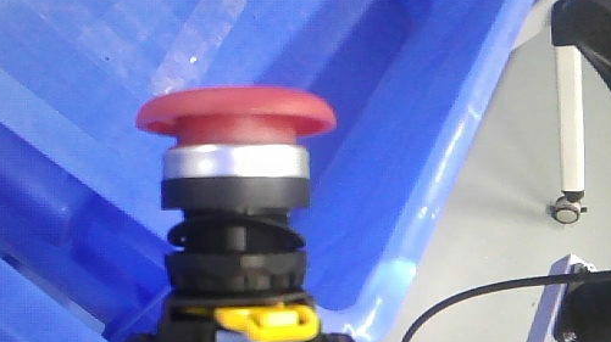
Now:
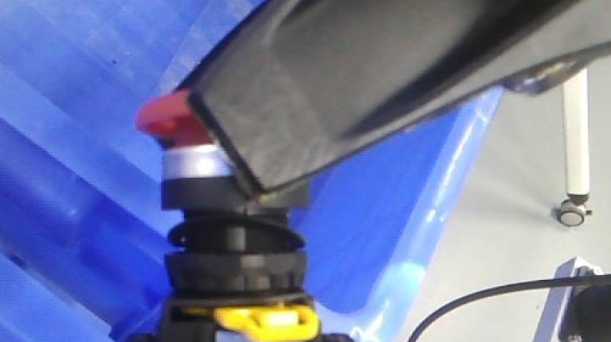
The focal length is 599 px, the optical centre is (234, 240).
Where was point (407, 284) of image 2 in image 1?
[399, 281]
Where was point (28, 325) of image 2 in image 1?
[21, 324]
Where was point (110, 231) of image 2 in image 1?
[103, 230]
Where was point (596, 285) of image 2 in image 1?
[591, 282]
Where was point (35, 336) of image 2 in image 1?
[28, 335]
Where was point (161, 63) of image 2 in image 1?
[155, 61]
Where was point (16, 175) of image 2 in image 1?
[8, 174]
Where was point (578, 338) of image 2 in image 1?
[572, 336]
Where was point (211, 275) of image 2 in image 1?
moved
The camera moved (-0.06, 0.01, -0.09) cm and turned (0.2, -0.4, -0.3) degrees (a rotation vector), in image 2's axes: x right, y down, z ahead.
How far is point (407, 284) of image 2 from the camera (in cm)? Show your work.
In image 1: (399, 281)
Lens distortion: small
With the camera's turn undone = (399, 281) rotated by (-0.2, 0.4, 0.3) degrees = (403, 284)
Parallax in x = 403 - 407 = -4 px, too small to triangulate
Depth by eye ~ 24.2 cm
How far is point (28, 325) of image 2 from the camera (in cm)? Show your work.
In image 1: (21, 324)
Lens distortion: small
With the camera's turn undone = (21, 324) rotated by (-0.2, 0.4, 0.3) degrees = (25, 325)
Parallax in x = 25 - 28 = -3 px, too small to triangulate
Depth by eye ~ 18.4 cm
